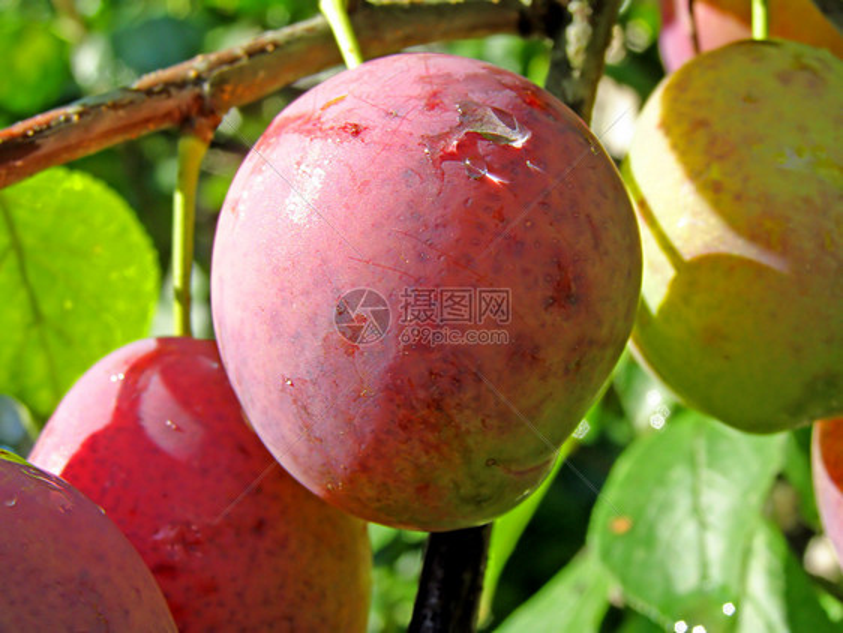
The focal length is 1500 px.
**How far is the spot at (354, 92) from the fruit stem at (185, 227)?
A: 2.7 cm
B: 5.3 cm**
A: 2.7 cm

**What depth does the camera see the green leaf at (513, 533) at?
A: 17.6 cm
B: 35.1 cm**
A: 17.6 cm

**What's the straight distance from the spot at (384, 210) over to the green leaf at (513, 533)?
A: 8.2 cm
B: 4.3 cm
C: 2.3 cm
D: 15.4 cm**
A: 8.2 cm

